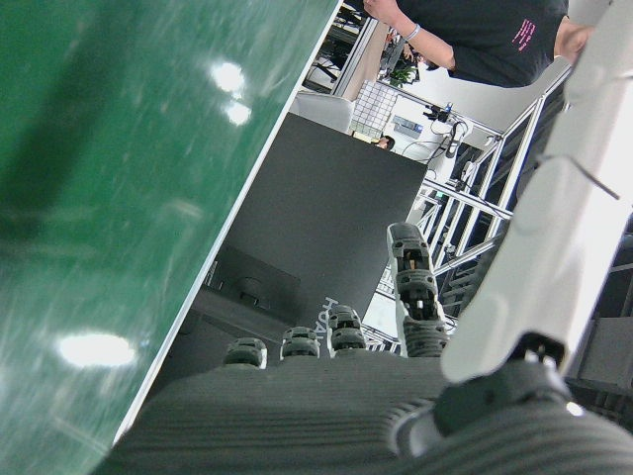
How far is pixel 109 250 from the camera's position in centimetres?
13.9

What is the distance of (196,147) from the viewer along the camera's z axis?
171 mm

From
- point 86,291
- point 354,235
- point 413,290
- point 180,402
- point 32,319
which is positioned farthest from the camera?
point 354,235

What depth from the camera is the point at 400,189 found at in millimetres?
601

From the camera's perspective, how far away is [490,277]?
76 millimetres

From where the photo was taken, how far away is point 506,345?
0.070 meters

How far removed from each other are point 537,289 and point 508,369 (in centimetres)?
1.3

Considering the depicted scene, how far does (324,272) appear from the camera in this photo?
0.631 metres

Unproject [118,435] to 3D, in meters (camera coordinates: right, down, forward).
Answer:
(-0.113, 0.111, 0.260)

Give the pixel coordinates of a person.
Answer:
[475, 36]

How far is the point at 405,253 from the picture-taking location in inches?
8.25

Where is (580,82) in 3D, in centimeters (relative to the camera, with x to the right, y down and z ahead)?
(4.4, -2.7, 7.7)

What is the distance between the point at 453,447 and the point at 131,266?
13.1 cm

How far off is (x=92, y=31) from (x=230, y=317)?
513mm

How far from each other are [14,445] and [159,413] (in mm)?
90

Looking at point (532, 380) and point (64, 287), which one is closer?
point (532, 380)

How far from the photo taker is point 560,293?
0.068 m

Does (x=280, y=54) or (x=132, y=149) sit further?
(x=280, y=54)
